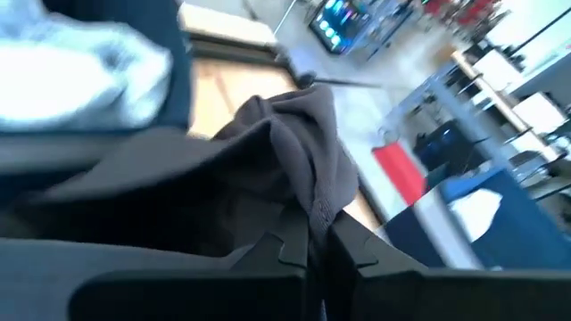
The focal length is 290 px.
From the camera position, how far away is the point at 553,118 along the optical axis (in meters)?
2.662

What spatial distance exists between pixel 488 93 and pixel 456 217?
10.422 feet

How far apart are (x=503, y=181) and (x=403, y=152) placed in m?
2.530

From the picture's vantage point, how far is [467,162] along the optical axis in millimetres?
2686

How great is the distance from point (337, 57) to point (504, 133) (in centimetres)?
189.2

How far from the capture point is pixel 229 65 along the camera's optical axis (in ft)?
2.284

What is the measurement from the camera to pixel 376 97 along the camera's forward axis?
10.909ft

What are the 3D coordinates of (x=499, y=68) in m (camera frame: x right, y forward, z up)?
(2.058, 2.756, 0.892)

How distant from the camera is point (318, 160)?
93 mm

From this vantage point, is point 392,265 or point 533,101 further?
point 533,101

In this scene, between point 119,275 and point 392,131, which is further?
point 392,131

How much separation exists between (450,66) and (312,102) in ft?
11.474

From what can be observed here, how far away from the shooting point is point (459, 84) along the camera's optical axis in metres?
2.991

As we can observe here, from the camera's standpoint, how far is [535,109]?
8.926 ft

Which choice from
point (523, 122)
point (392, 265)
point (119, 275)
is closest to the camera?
point (119, 275)

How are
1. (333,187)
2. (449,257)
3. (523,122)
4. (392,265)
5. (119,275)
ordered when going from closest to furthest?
(119,275) → (392,265) → (333,187) → (449,257) → (523,122)

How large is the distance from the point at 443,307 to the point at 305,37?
136.63 inches

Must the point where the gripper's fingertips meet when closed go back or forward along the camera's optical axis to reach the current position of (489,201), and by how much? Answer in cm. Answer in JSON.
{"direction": "forward", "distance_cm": 31.8}

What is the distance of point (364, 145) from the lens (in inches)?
102.20

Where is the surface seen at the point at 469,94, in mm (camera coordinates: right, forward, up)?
(1927, 2997, 690)

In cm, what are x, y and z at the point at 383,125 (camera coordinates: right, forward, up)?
(102.2, 300.4, 37.3)

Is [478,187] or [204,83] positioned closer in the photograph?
[478,187]

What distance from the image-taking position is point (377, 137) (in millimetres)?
2809

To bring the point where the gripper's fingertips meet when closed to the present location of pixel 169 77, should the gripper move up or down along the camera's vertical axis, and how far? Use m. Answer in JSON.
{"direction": "up", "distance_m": 0.085}

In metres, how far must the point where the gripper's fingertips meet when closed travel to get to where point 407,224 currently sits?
0.281

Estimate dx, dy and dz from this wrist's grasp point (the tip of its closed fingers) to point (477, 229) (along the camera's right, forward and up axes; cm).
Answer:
(25.9, 29.3, -7.7)

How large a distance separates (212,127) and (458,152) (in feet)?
9.334
